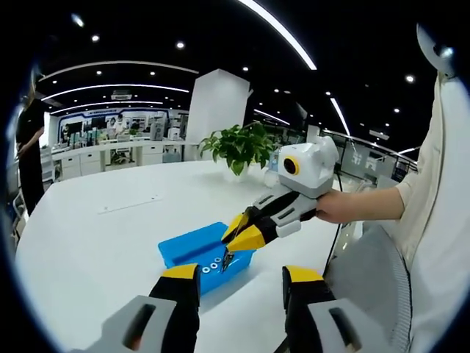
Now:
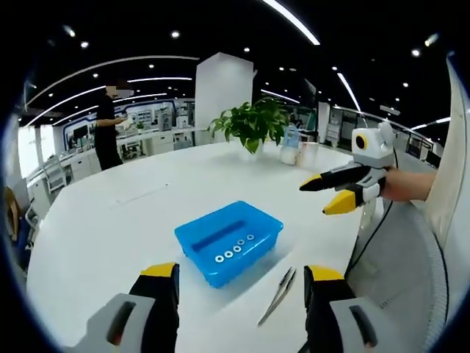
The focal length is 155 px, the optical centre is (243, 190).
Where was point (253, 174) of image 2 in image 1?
[236, 196]
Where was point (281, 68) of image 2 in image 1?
[276, 90]
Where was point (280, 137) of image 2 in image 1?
[265, 160]
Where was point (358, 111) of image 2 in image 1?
[347, 135]
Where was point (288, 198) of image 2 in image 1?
hidden
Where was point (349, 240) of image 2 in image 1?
[322, 264]
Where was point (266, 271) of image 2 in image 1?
[239, 287]
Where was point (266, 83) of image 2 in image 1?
[260, 103]
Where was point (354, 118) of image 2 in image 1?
[343, 142]
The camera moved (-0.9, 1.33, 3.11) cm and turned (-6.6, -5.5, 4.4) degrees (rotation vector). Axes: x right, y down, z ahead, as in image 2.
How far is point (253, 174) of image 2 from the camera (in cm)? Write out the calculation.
Same point in image 1: (236, 196)
Lens distortion: small
Without the rotation = (236, 196) rotated by (6.6, 5.5, -4.4) degrees = (251, 178)
Parallax in y = 178 - 174 = 4 px, too small to triangulate
Depth by eye ~ 64.0 cm
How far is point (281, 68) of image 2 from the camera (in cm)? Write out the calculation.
Same point in image 1: (276, 90)
Lens distortion: too large to triangulate
Depth by eye ~ 299.3 cm
